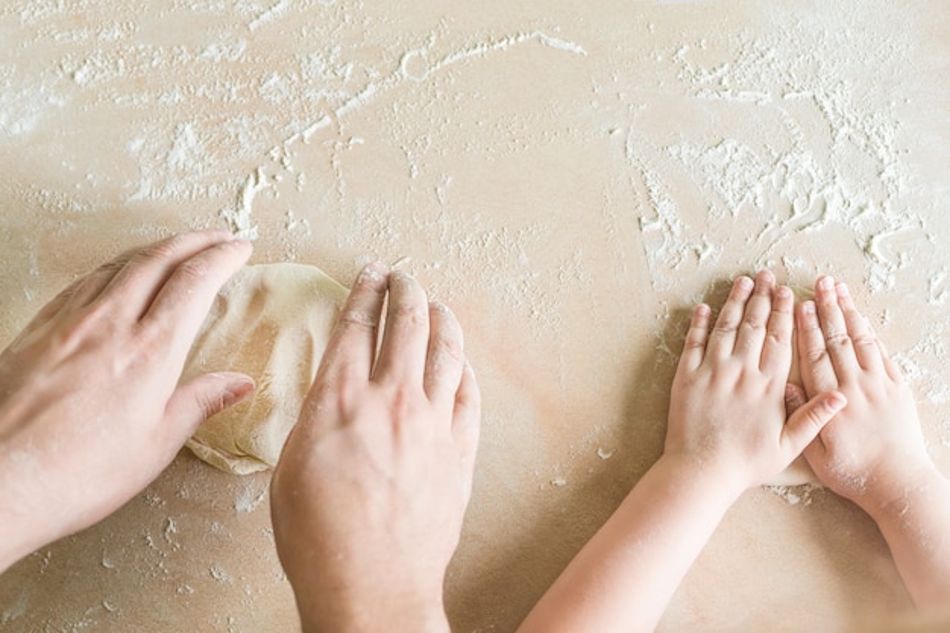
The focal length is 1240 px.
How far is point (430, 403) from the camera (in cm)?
63.0
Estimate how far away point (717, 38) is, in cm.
79.7
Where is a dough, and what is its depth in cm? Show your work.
Position in the image: (267, 352)
Edge pixels: (226, 471), (295, 264)
Size in pixels = √((295 − 226)² + (471 − 264)²) = 218 px
True size ≈ 12.0 cm
Depth = focal length × true size / size in pixels = 1240 × 12.0 / 218 = 68.3 cm
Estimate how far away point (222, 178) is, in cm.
74.1
